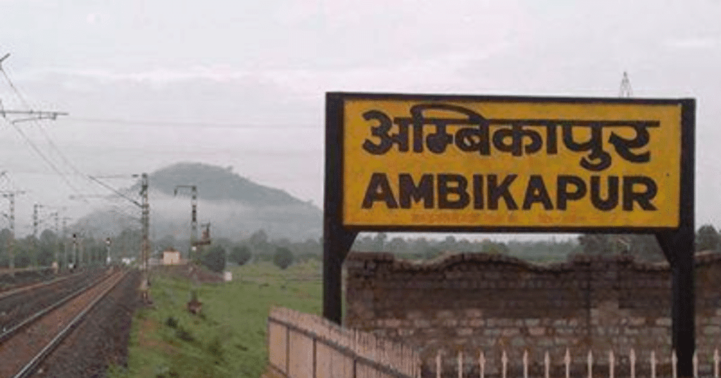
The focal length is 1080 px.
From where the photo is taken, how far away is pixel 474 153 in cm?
1911

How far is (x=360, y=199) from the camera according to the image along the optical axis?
1877 cm

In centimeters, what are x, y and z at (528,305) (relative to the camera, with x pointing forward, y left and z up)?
(2127, -331, -229)

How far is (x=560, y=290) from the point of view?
21.4 m

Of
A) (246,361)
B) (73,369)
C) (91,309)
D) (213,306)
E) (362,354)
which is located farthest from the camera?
(213,306)

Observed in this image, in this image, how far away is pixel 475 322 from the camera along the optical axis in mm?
21062

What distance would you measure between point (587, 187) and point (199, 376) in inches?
521

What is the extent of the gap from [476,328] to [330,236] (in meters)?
4.23

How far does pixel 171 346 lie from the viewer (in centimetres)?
3375

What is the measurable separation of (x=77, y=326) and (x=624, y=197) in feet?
77.8

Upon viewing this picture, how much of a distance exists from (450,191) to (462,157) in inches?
25.1

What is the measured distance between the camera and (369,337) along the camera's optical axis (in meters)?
13.4

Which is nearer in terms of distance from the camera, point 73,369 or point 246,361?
point 73,369

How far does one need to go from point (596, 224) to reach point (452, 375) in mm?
4090

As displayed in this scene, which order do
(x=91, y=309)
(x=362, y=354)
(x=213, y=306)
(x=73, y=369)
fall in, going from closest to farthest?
(x=362, y=354) → (x=73, y=369) → (x=91, y=309) → (x=213, y=306)

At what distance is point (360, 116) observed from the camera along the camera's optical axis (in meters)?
18.8

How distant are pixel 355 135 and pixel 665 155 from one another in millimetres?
5648

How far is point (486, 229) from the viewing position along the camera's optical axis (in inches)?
751

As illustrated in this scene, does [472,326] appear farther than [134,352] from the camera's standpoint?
No

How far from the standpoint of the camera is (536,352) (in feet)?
69.3

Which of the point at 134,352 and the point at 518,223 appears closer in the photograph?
the point at 518,223

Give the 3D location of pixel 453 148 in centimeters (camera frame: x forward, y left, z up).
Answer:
(1908, -164, 72)

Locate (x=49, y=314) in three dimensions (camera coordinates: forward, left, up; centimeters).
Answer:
(4422, 1275, -513)
